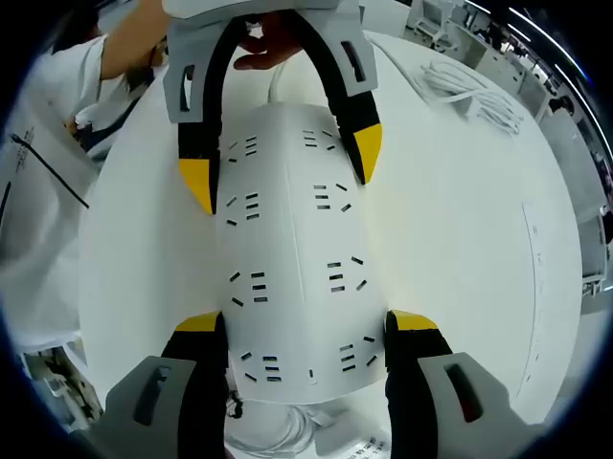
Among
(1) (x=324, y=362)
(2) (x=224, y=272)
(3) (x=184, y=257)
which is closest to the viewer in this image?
(1) (x=324, y=362)

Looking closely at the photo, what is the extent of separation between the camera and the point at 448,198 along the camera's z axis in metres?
0.15

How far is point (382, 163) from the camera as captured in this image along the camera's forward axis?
0.16 m

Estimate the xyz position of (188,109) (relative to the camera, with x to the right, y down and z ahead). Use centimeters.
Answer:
(-6.4, -6.5, 8.3)

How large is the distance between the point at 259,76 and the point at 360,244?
227 mm

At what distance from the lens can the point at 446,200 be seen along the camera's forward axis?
14.8 centimetres

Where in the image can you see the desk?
[460,220]

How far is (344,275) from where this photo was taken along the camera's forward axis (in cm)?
10.5

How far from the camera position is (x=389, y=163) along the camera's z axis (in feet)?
0.51

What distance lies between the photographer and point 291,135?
0.13 meters

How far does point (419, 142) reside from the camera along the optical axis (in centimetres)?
16.6

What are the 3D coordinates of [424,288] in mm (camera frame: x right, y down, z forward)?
(88, 45, 126)

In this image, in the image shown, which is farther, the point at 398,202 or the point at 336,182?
the point at 398,202

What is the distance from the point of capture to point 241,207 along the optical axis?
4.59 inches

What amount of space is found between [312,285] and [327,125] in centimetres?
11.3

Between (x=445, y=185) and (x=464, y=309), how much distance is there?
112mm

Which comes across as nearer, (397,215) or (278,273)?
(278,273)

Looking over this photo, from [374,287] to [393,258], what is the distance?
3.6 cm
